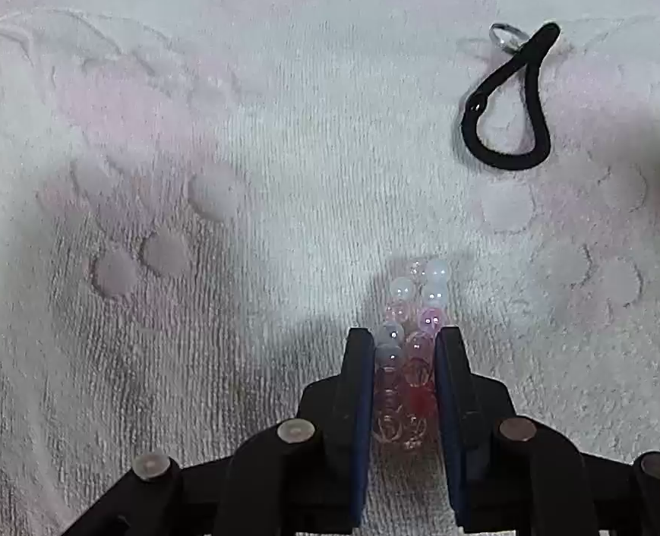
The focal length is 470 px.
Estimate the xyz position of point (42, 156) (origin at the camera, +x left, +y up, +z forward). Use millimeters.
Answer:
(121, 42, 163)

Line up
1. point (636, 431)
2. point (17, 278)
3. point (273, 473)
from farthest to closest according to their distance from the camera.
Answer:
point (17, 278) → point (636, 431) → point (273, 473)

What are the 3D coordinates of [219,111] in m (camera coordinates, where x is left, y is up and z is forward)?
(0.044, 0.058, 0.168)

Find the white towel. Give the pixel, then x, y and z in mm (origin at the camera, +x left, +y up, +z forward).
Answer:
[247, 43], at (39, 96, 186)

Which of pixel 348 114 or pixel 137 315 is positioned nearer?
pixel 137 315

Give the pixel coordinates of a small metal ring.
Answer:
(503, 34)

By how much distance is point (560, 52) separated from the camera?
0.568 feet

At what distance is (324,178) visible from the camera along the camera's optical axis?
0.156m

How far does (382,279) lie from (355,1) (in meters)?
0.142

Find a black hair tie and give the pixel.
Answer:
(509, 108)

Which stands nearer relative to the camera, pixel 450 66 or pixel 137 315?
pixel 137 315

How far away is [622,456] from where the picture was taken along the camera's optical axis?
4.34 inches

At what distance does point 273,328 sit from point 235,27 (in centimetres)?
14.2

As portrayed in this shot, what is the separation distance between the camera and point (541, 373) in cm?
12.5

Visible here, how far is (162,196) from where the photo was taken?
0.154m

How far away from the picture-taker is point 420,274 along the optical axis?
0.140m

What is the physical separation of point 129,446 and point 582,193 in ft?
0.554

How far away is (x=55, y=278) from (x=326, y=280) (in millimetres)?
94

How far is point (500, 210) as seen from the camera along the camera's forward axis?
14.8 centimetres

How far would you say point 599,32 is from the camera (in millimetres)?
183
